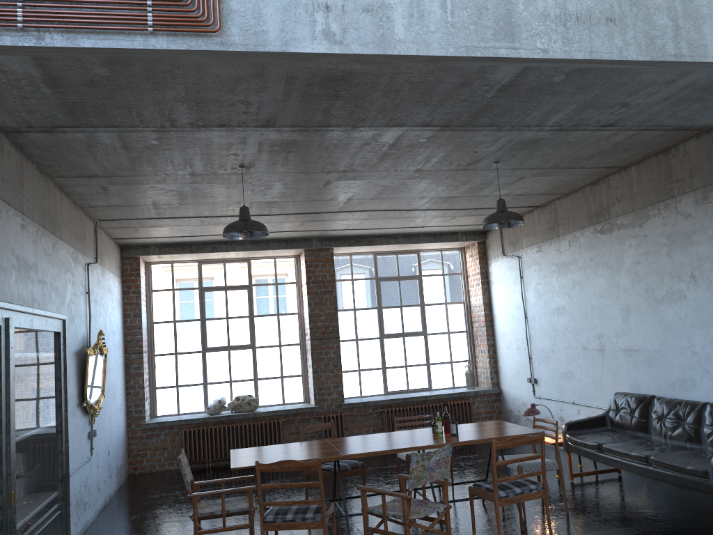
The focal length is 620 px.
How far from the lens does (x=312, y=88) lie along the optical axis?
3.60 meters

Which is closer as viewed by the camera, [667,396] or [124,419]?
[667,396]

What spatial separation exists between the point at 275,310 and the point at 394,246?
8.62 feet

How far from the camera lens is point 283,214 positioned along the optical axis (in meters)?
9.20

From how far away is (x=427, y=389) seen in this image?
1242 cm

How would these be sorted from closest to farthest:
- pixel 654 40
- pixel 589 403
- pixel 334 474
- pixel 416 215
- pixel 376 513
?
1. pixel 654 40
2. pixel 376 513
3. pixel 334 474
4. pixel 589 403
5. pixel 416 215

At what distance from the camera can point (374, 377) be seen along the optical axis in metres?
12.2

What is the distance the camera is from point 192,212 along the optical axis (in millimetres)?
8651

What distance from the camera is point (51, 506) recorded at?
3989mm

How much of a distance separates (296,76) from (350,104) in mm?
558

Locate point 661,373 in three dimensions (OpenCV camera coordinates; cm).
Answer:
(368, 127, 744)

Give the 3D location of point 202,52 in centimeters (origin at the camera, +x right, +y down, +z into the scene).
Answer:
(-76, -106, 306)

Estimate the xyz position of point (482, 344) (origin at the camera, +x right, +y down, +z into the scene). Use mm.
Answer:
(2499, 1521, 12209)

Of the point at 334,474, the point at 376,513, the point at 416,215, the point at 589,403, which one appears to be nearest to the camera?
the point at 376,513

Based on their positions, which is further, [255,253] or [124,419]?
[255,253]

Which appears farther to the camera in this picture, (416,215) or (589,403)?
(416,215)

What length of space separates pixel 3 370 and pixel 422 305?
32.7 feet

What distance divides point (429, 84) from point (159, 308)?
9.12 m

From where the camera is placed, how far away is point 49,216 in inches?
250

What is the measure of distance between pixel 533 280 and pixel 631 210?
280 cm

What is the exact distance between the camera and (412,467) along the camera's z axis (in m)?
5.05

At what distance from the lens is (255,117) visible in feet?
13.0

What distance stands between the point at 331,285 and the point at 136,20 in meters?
8.70
